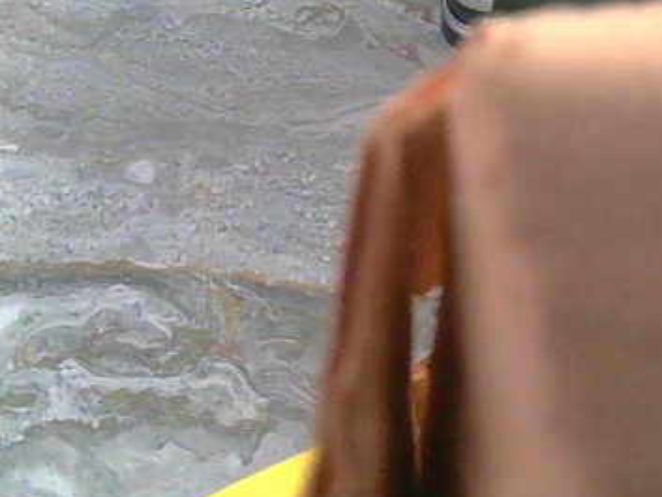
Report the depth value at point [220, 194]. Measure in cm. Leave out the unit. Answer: 29.0
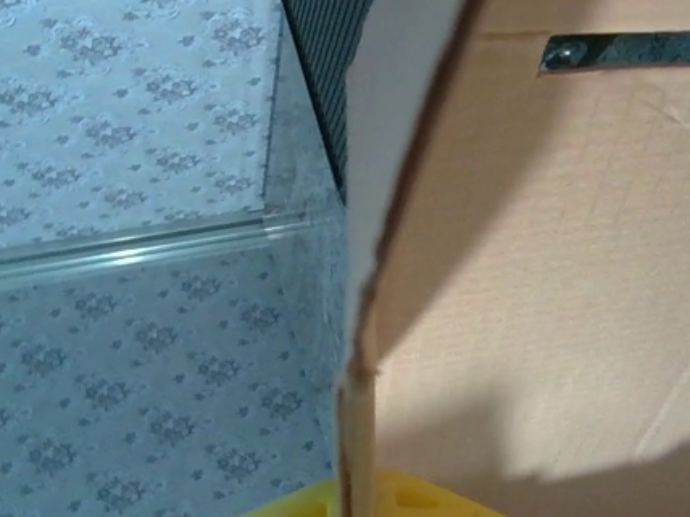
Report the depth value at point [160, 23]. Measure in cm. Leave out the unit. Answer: 55.2
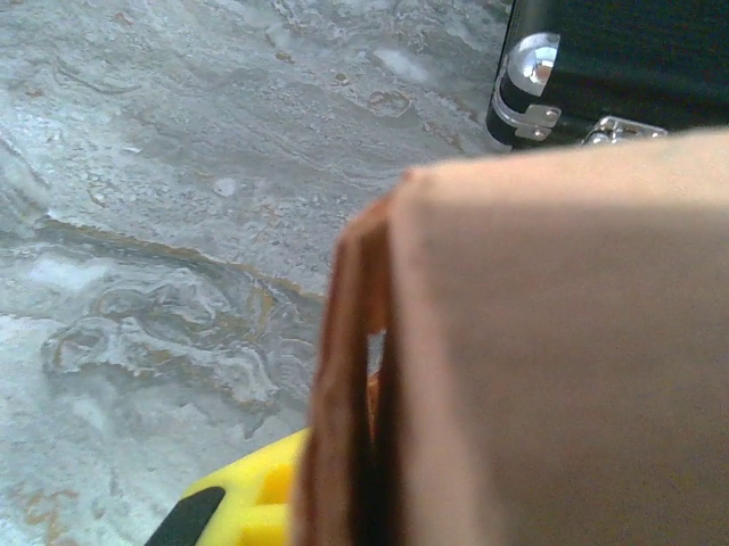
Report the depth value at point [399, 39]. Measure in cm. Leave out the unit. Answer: 24.5
